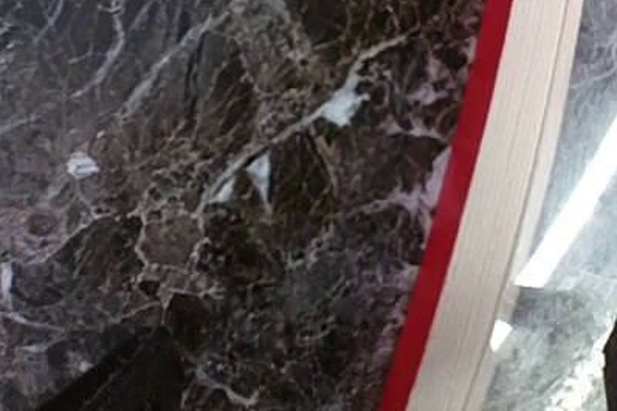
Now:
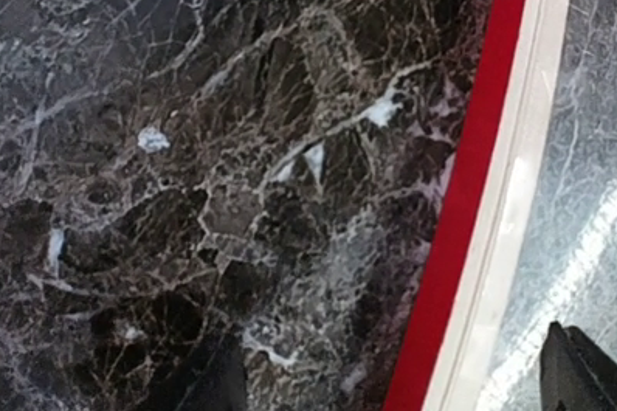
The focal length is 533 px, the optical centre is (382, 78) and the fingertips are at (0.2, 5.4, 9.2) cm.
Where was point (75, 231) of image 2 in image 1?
[21, 265]
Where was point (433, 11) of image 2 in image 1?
out of view
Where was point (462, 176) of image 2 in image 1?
[457, 179]
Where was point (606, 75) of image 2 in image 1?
out of view
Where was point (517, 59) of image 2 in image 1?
[515, 15]
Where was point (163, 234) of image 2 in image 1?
[102, 266]
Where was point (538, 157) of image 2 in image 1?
[553, 142]
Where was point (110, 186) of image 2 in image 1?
[47, 217]
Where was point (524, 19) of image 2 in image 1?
out of view
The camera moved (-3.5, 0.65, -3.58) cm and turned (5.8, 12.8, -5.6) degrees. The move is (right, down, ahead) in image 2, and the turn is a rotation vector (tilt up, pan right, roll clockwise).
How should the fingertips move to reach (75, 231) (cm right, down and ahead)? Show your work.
Same point in image 1: (21, 265)
Lens distortion: too large to triangulate
Depth ≈ 11.0 cm
Right of the camera ≈ -7.4 cm
Down from the camera ≈ 3.7 cm
Offset = (right, down, depth) - fingertips = (-7.4, 3.7, 11.0) - (0.2, 5.4, 9.2) = (-7.6, -1.7, 1.8) cm
Between the fingers? no
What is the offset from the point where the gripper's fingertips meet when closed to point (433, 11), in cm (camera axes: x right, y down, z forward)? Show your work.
Same point in image 1: out of view, so can't triangulate
Depth ≈ 15.8 cm
Right of the camera = (x - centre x) · depth / focal length = (433 - 382) · 15.8 / 533 = 1.5 cm
Down from the camera = (y - centre y) · depth / focal length = (11 - 78) · 15.8 / 533 = -2.0 cm
Offset = (right, down, depth) - fingertips = (1.5, -2.0, 15.8) - (0.2, 5.4, 9.2) = (1.3, -7.4, 6.6) cm
Between the fingers? no
